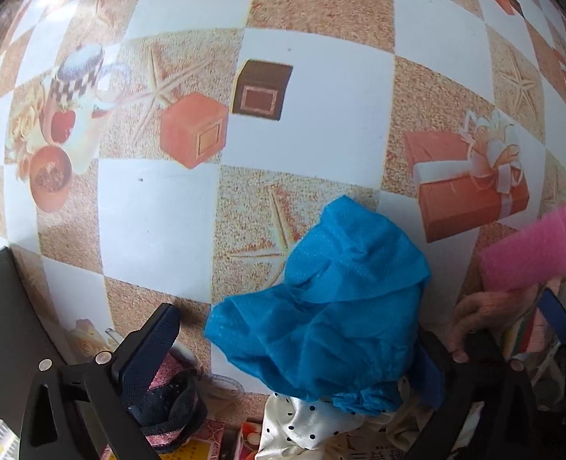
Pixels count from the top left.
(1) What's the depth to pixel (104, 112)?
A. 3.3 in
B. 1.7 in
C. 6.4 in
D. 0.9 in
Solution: A
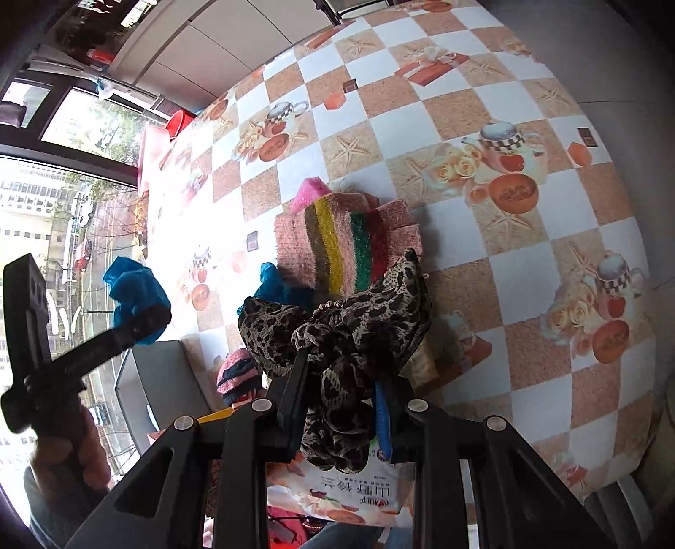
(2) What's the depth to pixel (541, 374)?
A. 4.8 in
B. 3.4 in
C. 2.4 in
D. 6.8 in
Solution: D
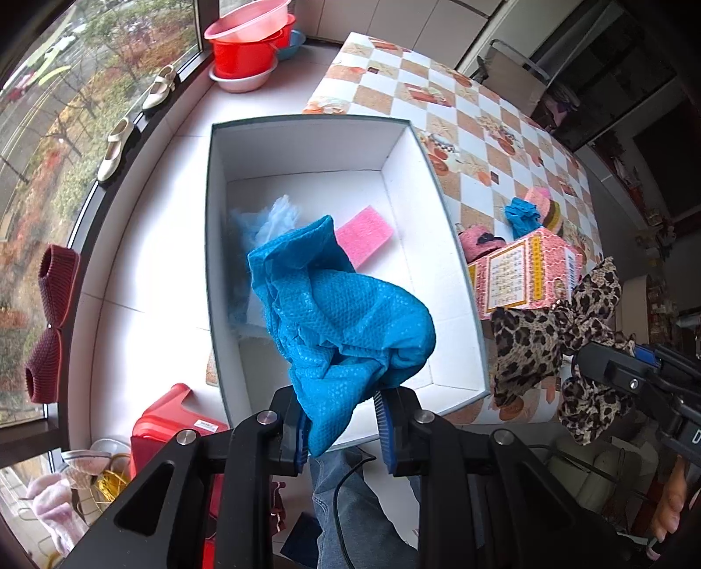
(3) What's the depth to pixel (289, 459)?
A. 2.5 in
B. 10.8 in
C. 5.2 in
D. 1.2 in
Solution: A
